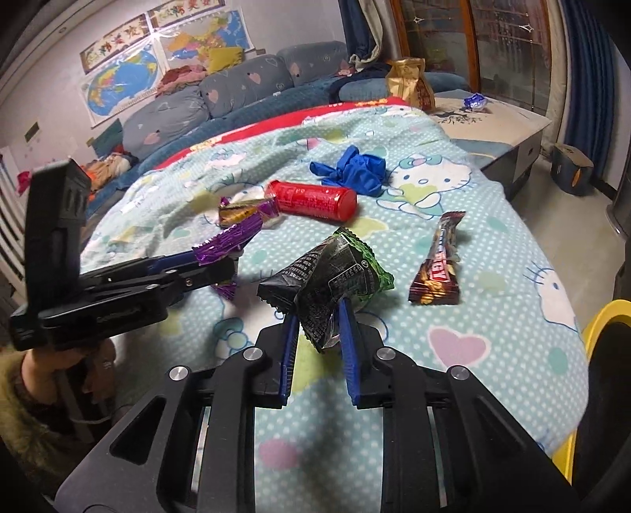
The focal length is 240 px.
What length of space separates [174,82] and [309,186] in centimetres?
274.4

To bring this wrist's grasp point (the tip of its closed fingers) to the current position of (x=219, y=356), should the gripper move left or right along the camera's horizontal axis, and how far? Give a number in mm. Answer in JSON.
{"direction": "left", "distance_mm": 67}

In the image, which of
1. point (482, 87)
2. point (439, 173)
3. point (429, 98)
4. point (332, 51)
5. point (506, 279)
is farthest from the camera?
point (332, 51)

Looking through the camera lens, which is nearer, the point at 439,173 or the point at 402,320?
the point at 402,320

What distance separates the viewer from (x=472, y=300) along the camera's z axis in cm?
12.9

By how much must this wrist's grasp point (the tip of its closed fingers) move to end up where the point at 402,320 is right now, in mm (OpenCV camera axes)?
(51, 5, 6)

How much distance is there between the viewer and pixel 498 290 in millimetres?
127

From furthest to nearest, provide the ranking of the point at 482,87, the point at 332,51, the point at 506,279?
1. the point at 332,51
2. the point at 482,87
3. the point at 506,279

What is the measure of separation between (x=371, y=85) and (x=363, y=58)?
2.816 feet

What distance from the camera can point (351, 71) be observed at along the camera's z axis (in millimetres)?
2104

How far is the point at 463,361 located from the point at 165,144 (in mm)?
2562

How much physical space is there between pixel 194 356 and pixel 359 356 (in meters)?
0.132

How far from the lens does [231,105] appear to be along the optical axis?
2.057 metres

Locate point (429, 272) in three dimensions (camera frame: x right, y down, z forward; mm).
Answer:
(72, 13, 142)

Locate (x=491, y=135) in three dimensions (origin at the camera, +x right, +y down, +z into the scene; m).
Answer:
(0.611, -0.401, 0.606)

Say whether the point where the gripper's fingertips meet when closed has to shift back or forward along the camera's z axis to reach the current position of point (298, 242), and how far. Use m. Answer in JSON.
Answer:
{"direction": "forward", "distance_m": 0.077}

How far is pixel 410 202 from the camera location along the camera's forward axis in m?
0.215

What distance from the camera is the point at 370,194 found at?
230mm

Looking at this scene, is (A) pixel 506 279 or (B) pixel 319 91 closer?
(A) pixel 506 279

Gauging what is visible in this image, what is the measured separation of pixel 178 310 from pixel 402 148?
0.308 m

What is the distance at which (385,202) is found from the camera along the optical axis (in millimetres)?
215

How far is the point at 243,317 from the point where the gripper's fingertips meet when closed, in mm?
65

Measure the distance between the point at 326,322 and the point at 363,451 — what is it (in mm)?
72

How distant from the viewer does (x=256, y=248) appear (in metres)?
0.217

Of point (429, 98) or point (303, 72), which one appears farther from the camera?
point (303, 72)

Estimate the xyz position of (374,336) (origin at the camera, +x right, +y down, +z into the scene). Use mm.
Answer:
(23, 34, 91)

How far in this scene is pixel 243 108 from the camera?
5.979ft
